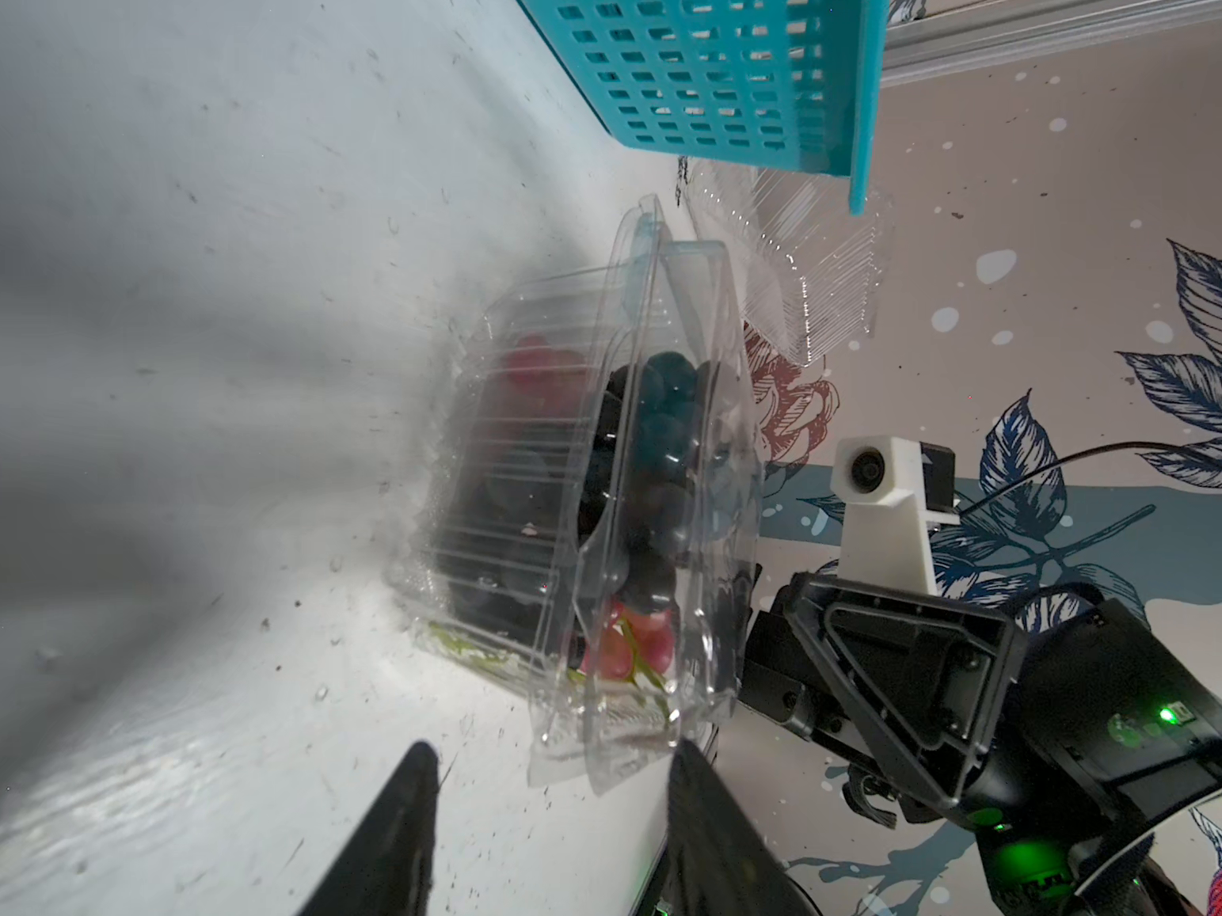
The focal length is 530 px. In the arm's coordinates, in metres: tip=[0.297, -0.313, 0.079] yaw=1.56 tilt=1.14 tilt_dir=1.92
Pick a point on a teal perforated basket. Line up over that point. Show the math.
Teal perforated basket: at (746, 81)
Going straight down, the gripper lands at: (307, 679)
Error right in the picture ≈ 0.119 m
Error up in the picture ≈ 0.153 m
Picture right, in the arm's axes = (cos(yaw), sin(yaw)) = (cos(1.56), sin(1.56)) = (0.011, 1.000)
Picture up, in the arm's axes = (-sin(yaw), cos(yaw)) = (-1.000, 0.011)
Move = error right * picture right + error up * picture up = 0.119 * (0.011, 1.000) + 0.153 * (-1.000, 0.011) = (-0.152, 0.121) m
New position = tip + move = (0.297, -0.313) + (-0.152, 0.121) = (0.145, -0.192) m
Length of the move = sqrt((-0.152)^2 + 0.121^2) = 0.194 m
Lined up to begin with (within 0.02 m)? 0.194 >= 0.02, so no
